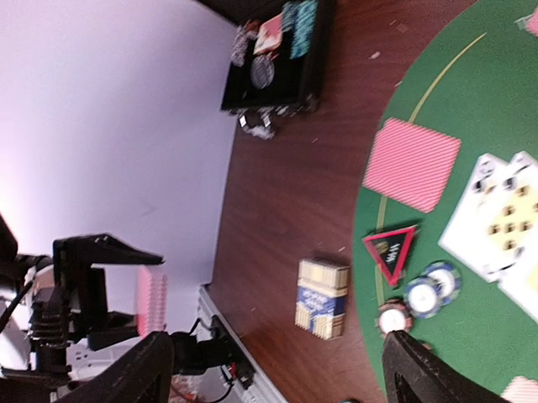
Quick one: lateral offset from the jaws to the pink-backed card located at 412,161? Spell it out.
Right thirteen centimetres.
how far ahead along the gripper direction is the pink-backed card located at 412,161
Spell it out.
Nineteen centimetres.
